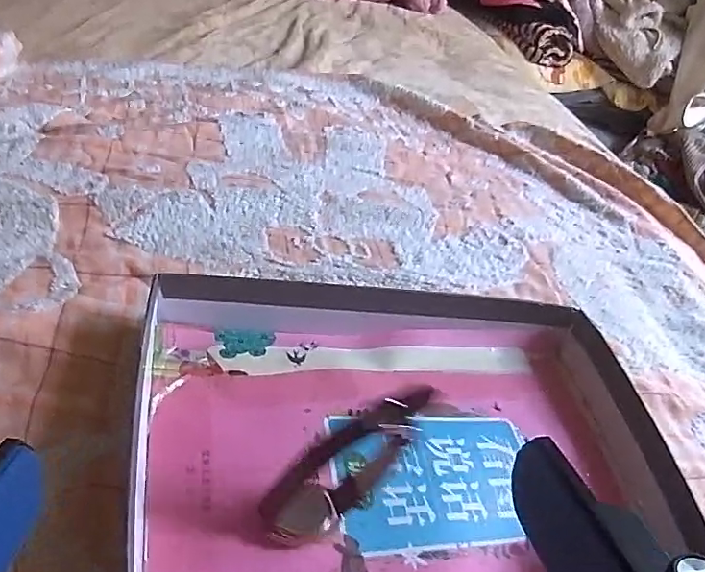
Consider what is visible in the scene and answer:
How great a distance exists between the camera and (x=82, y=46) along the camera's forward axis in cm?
70.9

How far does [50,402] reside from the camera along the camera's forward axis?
274mm

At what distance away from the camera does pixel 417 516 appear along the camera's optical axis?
0.930ft

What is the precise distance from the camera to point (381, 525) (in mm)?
275

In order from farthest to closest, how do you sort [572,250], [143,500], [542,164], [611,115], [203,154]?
[611,115] → [542,164] → [572,250] → [203,154] → [143,500]

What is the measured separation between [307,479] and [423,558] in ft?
0.228

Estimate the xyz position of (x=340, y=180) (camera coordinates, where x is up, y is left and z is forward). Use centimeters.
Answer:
(9.9, 1.0, 55.4)

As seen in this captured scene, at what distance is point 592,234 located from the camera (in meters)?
0.614

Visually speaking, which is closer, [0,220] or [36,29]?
[0,220]

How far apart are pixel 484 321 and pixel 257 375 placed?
16.2 cm

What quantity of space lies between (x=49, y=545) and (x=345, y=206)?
1.179 ft

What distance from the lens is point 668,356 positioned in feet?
1.533

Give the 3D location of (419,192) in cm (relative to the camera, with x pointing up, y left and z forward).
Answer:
(9.2, -6.7, 57.7)

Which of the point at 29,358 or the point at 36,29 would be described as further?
the point at 36,29

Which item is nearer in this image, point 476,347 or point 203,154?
point 476,347

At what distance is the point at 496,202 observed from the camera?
23.64 inches

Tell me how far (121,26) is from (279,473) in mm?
803

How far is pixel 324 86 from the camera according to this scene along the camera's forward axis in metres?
0.743

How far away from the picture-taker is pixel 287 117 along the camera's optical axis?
636 millimetres

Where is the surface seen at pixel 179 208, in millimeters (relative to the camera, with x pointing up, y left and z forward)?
(60, 133, 443)

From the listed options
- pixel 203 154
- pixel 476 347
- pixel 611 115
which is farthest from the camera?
pixel 611 115

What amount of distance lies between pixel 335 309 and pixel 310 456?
11.1 cm

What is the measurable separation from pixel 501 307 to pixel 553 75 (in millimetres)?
1380
